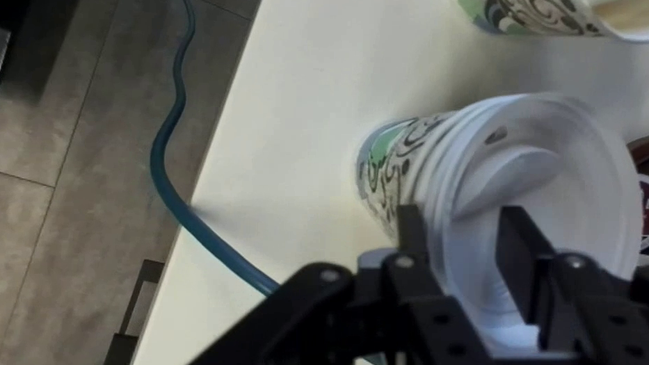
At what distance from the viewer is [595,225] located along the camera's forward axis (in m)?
0.18

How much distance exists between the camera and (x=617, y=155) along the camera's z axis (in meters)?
0.17

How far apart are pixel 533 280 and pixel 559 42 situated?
0.23 metres

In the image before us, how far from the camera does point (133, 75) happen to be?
1.10 m

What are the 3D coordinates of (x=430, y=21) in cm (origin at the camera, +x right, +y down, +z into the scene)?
(6.1, -9.2, 28.8)

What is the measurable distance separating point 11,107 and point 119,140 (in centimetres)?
20.3

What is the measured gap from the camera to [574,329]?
9.9 cm

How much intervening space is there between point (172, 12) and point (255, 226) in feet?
3.04

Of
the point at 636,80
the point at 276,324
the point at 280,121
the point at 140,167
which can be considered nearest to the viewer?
the point at 276,324

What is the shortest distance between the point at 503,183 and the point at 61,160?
110.8 centimetres

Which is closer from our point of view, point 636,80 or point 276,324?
point 276,324

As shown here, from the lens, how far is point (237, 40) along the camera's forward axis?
111.7 centimetres

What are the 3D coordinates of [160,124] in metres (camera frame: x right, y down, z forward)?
(-0.349, -0.125, 1.124)

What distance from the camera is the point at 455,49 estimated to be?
29.5 cm

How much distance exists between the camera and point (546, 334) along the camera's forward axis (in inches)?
4.94

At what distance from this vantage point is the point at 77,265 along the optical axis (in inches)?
45.33

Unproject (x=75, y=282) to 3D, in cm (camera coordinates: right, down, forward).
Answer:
(-53.7, 21.7, 115.7)

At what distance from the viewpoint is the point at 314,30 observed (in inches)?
10.85

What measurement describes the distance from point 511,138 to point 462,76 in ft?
0.46

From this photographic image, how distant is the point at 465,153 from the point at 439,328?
0.265ft

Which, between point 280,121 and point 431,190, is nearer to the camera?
point 431,190

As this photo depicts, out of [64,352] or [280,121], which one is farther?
[64,352]

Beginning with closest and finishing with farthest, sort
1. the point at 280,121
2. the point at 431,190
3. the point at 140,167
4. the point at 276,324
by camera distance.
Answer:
the point at 276,324
the point at 431,190
the point at 280,121
the point at 140,167
